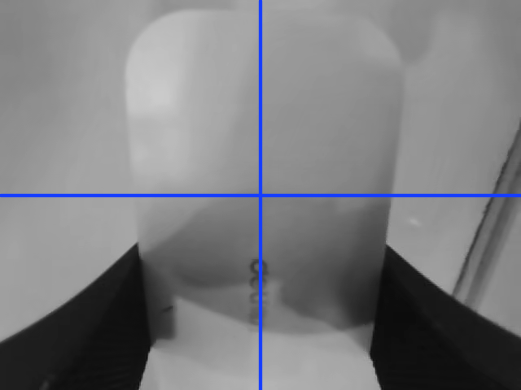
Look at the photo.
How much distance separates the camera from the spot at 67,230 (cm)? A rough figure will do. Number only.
20
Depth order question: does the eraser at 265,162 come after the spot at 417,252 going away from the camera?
No.
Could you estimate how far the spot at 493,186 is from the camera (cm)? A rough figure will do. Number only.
23
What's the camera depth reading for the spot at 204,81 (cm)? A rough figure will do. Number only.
9
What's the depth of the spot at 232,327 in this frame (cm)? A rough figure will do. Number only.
11
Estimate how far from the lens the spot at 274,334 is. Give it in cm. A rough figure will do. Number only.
11
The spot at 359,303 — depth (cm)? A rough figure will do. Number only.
11
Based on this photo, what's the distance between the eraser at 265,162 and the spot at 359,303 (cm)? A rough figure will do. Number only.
5
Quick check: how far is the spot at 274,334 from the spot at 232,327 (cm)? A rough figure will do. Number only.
1
